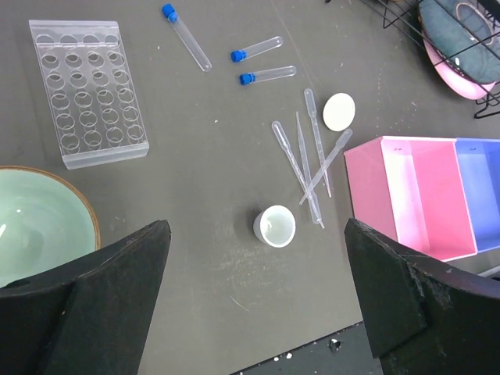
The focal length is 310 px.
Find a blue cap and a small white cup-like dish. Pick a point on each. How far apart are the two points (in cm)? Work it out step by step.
Blue cap: pixel (238, 55), depth ≈ 38.6 cm
Small white cup-like dish: pixel (275, 223), depth ≈ 35.8 cm
Offset across the image ≈ 21.4 cm
Depth offset = 38.6 - 35.8 = 2.8 cm
Total distance = √(offset across the image² + depth offset²) = √(21.4² + 2.8²) = 21.6 cm
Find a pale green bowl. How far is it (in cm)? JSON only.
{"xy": [49, 228], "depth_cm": 26.6}
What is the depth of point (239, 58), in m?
0.388
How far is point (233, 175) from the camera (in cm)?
36.7
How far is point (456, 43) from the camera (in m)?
0.506
